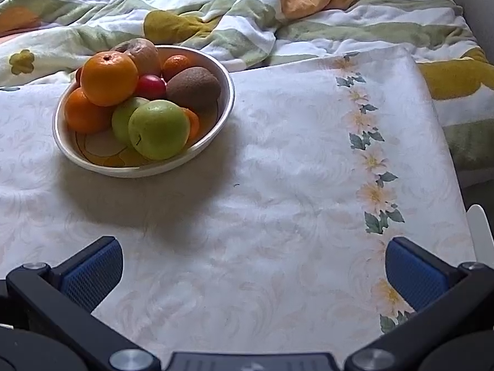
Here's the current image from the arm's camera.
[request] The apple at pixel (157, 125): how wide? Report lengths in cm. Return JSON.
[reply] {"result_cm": 5.4}
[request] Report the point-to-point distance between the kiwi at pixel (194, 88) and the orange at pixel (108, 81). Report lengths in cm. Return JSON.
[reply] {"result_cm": 9.2}
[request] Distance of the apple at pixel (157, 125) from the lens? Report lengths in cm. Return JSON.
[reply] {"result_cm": 34.8}
